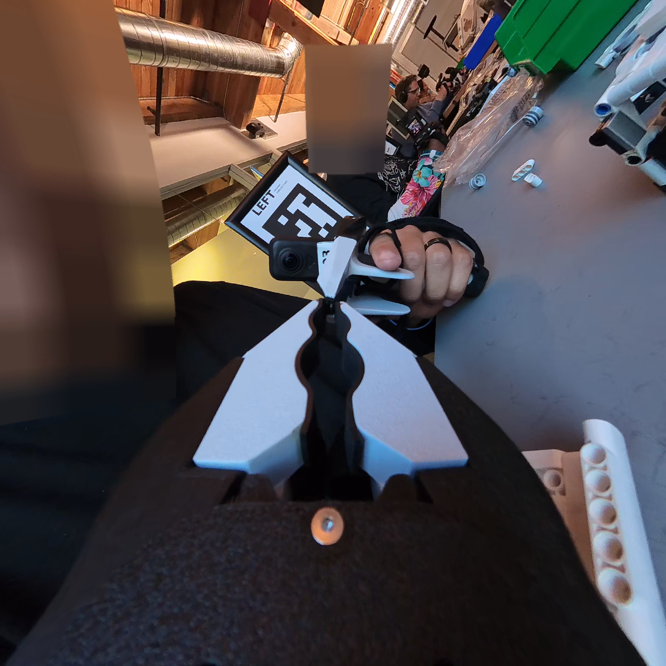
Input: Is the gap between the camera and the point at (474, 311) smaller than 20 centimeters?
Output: no
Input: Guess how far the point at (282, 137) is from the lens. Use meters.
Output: ~4.335 meters
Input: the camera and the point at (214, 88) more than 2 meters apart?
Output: yes
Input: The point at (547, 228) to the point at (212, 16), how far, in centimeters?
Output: ~470.0 centimeters
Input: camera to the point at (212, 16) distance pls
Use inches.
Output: ~121.3 inches
